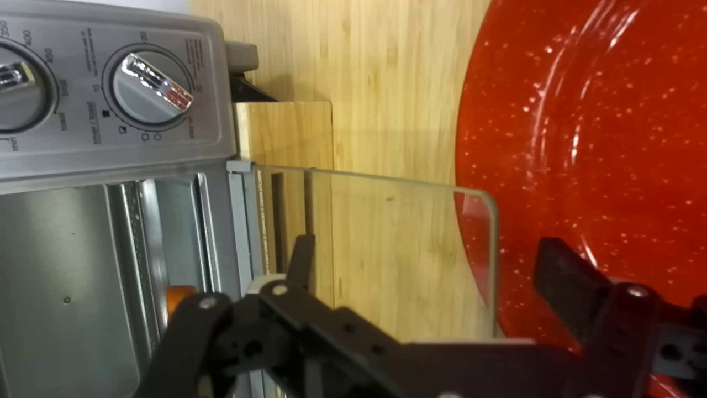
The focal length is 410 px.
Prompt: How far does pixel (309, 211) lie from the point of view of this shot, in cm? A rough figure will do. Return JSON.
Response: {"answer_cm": 29}

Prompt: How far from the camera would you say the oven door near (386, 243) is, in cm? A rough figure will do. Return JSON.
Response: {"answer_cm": 25}

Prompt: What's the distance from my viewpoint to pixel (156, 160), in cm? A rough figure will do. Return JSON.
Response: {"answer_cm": 22}

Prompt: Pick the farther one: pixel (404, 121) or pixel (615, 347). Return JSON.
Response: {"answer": "pixel (404, 121)"}

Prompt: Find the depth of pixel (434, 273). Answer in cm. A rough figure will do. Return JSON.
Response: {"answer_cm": 23}

